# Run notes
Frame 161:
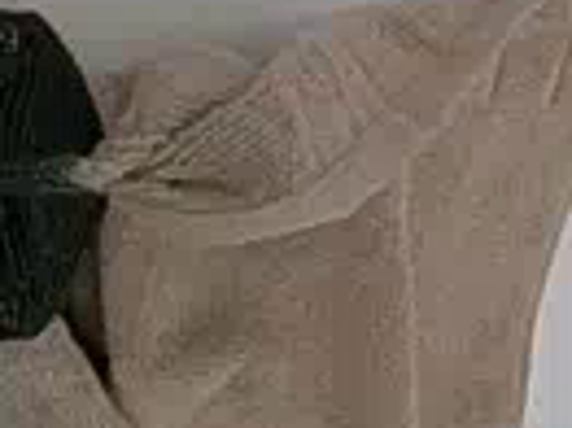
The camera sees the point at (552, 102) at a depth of 34 centimeters.
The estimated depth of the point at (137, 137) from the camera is 25 centimeters.
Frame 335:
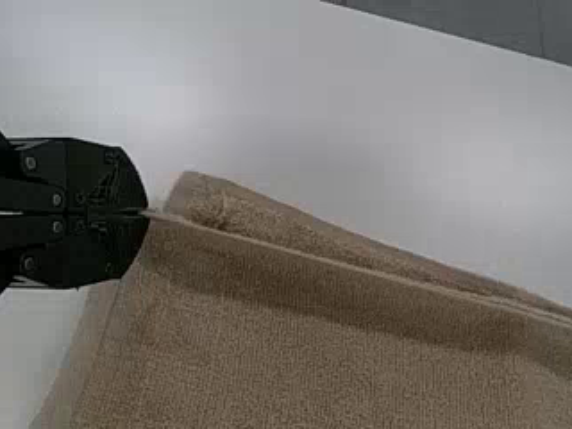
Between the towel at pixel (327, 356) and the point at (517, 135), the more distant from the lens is the point at (517, 135).
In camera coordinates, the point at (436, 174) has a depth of 27 centimeters.
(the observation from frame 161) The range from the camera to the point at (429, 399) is 37 centimeters.
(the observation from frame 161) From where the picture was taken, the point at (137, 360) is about 27 centimeters away.
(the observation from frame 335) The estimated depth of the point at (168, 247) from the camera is 23 centimeters.
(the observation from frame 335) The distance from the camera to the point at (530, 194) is 28 centimeters.
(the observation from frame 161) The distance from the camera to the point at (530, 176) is 35 centimeters.
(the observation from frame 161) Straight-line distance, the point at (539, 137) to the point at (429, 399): 11 centimeters.
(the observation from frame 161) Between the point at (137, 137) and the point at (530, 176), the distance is 16 centimeters.
